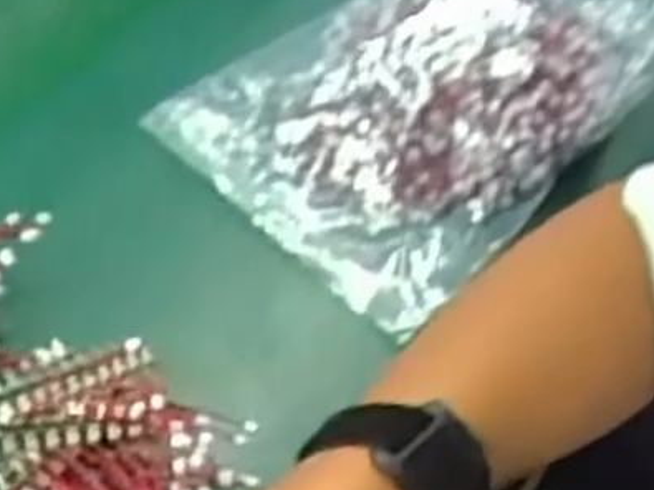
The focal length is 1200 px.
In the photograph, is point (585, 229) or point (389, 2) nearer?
point (585, 229)

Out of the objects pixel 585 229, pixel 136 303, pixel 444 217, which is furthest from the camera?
pixel 136 303

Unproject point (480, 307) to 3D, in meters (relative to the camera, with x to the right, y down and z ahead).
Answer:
(0.058, 0.023, 0.449)

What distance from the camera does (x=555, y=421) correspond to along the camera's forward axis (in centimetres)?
45.3

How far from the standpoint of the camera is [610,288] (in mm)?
472

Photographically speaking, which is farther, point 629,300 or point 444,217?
point 444,217

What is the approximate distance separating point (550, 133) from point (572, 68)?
0.120 ft

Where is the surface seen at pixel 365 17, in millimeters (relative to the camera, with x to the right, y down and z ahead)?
(19, -114, 605)

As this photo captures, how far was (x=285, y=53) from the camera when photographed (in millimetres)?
606

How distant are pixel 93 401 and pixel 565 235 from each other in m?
0.194

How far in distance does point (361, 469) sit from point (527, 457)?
0.263 feet

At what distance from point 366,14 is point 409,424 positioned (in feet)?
0.874

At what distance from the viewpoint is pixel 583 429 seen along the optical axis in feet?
1.500

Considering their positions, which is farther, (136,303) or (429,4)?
(136,303)

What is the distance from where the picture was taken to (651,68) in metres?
0.595

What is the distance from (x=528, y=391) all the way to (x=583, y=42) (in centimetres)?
21.2

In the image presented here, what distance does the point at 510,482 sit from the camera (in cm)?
44.8

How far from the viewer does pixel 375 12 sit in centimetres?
60.4

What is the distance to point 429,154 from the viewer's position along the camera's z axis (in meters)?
0.563

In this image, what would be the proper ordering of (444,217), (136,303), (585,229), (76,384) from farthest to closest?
(136,303), (444,217), (585,229), (76,384)

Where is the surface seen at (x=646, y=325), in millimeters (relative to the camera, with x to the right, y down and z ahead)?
(126, 32, 471)

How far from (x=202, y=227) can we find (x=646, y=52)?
0.883 feet

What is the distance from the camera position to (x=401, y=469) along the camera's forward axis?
0.398 meters
